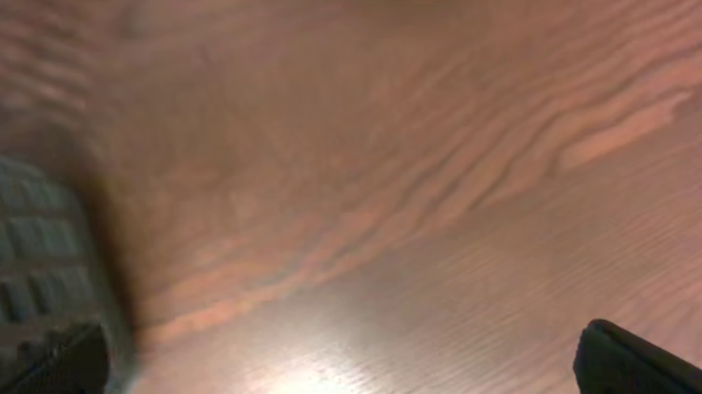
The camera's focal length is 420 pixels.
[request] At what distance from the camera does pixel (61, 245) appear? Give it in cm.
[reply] about 29.5 cm
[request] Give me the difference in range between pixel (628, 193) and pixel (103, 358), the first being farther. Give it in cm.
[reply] about 25.5 cm
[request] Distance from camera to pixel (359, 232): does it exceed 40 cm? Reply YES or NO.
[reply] NO
